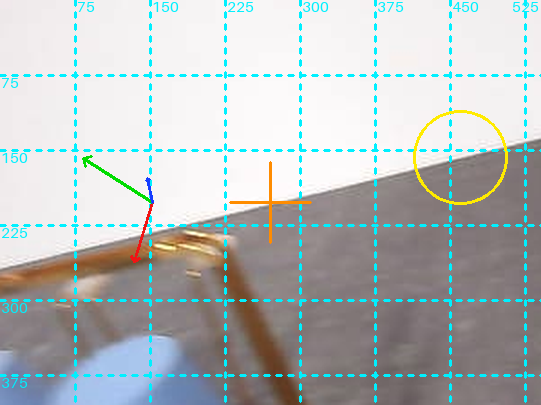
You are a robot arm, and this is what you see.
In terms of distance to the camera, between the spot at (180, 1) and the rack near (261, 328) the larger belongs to the spot at (180, 1).
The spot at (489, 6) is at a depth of 70 centimetres.
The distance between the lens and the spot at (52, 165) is 91 centimetres.
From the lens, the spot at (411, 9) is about 72 centimetres away.
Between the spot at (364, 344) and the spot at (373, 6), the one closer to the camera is the spot at (364, 344).
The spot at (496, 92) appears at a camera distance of 73 centimetres.
